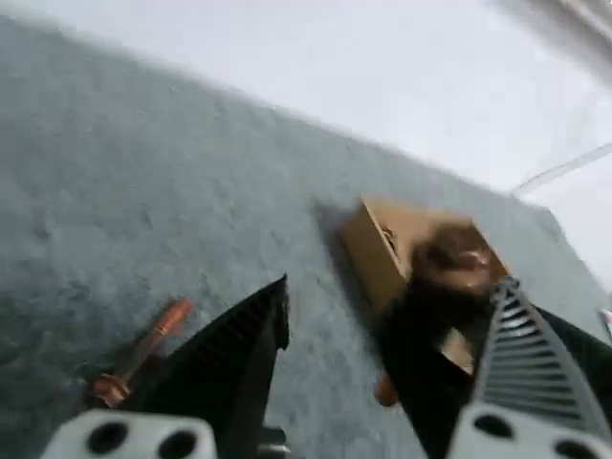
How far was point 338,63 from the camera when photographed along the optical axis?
45.5 centimetres

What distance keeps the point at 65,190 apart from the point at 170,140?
10.6cm

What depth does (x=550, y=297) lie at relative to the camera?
0.482 metres

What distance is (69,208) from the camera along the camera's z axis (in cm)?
25.2

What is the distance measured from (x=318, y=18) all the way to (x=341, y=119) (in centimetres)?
11.9

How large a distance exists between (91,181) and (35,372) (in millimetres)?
131

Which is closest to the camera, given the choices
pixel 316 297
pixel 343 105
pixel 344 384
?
pixel 344 384

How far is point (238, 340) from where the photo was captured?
10.5 centimetres

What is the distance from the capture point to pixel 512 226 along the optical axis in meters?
0.574

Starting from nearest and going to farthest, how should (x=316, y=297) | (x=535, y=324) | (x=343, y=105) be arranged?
(x=535, y=324) < (x=316, y=297) < (x=343, y=105)

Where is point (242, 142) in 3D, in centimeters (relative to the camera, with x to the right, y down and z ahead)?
(-5.7, -8.2, 39.6)

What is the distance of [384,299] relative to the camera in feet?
1.076

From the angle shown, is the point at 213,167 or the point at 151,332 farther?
the point at 213,167

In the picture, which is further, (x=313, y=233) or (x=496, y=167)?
(x=496, y=167)

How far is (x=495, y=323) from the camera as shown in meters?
0.101

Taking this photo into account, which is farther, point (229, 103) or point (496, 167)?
point (496, 167)

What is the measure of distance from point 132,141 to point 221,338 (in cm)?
26.0

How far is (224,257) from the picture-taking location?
28.4 cm

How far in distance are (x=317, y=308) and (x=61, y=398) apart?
158 mm

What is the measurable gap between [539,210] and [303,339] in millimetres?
551

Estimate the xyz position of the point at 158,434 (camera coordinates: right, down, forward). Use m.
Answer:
(-0.024, 0.034, 0.072)

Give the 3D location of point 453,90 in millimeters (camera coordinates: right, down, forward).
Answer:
(177, -168, 516)

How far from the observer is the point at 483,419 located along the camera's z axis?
0.073 metres
